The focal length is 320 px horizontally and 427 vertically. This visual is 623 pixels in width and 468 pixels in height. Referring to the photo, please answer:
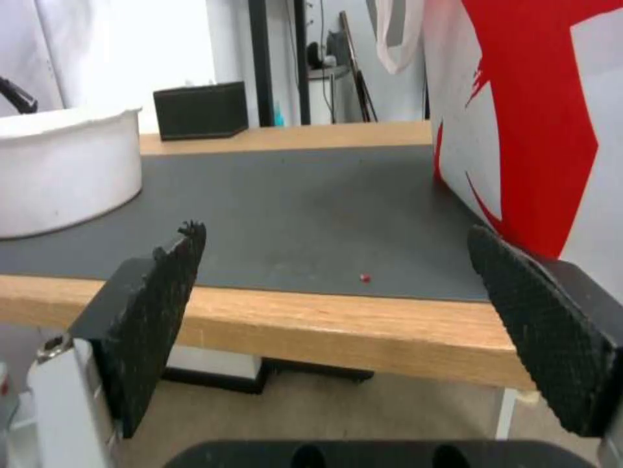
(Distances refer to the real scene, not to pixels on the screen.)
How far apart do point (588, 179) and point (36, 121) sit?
2.185ft

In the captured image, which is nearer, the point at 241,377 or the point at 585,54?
the point at 585,54

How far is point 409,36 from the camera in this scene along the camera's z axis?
245 millimetres

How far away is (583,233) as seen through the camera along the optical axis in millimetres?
183

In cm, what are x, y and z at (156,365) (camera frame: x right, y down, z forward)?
(-4.5, 2.9, 9.0)

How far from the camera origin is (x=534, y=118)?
0.19m

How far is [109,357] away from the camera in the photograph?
0.07 meters

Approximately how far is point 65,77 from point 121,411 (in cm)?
121.7

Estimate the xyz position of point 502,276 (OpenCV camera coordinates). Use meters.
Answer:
(0.064, 0.011, 0.105)

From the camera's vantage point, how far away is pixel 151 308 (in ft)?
0.29

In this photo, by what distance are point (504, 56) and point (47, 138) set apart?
0.43 meters

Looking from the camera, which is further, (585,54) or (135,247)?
(135,247)

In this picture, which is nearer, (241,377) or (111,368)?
(111,368)

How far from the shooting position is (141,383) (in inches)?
3.25

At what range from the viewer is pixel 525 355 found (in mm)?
94

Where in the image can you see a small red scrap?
(365, 277)

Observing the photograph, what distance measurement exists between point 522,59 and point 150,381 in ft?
0.74

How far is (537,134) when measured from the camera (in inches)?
7.52

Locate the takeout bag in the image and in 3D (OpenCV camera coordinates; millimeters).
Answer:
(538, 117), at (135, -51, 188)
